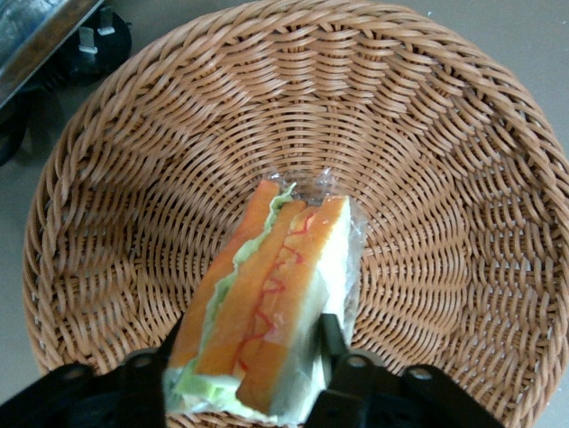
Query: Tell me the distance from the viewpoint to point x=274, y=348.
A) 0.123 m
B) 0.073 m
Result: A
Query: Tell me the distance from the viewpoint to point x=124, y=400.
A) 0.177 m
B) 0.089 m
Result: B
Query: Tell me the distance from the viewpoint to point x=140, y=195.
A) 0.209 m
B) 0.137 m
C) 0.482 m
D) 0.317 m
Result: A
Query: Tell me the distance from the viewpoint to the sandwich at x=276, y=295.
A) 0.136 m
B) 0.054 m
C) 0.086 m
Result: A
Query: Tell me the distance from the viewpoint to point x=106, y=203.
A) 0.120 m
B) 0.190 m
Result: B
Query: Tell me the distance from the viewpoint to point x=206, y=417.
A) 0.224 m
B) 0.482 m
Result: A
Query: What is the depth value of point x=411, y=176?
A) 0.452 m
B) 0.214 m
C) 0.101 m
Result: B
